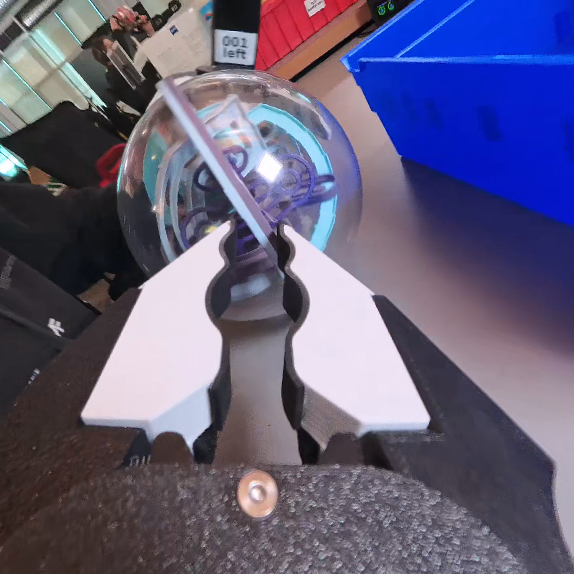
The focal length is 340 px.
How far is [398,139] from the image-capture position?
0.961 feet

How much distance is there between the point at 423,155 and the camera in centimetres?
27.5

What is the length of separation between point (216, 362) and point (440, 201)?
0.774 feet

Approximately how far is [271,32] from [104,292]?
63.9cm

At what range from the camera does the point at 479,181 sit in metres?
0.236

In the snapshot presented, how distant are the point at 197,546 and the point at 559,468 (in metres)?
0.149

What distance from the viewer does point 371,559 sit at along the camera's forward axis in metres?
0.048

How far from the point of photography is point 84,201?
42.6 cm

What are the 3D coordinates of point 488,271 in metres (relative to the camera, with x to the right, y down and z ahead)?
(0.113, -0.011, 0.202)

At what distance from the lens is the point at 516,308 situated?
0.183 meters

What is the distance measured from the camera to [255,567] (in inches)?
1.81

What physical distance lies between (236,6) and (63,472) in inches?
13.77

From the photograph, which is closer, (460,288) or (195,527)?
(195,527)

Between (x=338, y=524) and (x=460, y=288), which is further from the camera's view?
(x=460, y=288)

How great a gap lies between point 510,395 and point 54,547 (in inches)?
6.81

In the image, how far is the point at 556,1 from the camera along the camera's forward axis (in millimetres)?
283

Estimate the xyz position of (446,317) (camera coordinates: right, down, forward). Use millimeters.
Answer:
(87, 15, 199)

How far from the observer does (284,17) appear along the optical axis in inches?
26.37

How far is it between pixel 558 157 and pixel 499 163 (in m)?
0.042

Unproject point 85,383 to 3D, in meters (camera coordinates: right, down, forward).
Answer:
(-0.042, 0.019, 0.068)

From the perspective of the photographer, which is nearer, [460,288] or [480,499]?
[480,499]
